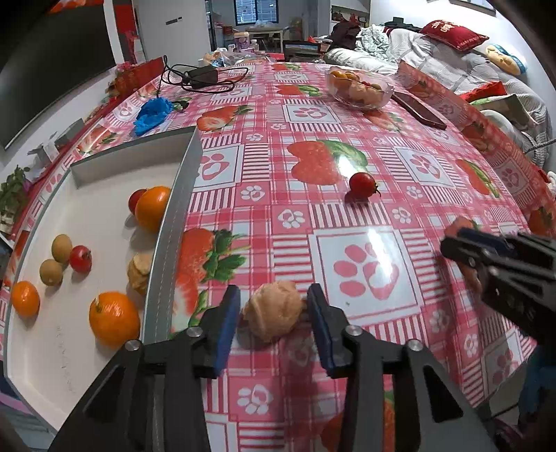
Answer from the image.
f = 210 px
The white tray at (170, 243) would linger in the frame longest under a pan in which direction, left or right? Left.
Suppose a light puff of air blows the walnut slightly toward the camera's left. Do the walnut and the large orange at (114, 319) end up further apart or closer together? Closer together.
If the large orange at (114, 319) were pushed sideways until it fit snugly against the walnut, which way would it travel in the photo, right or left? Right.
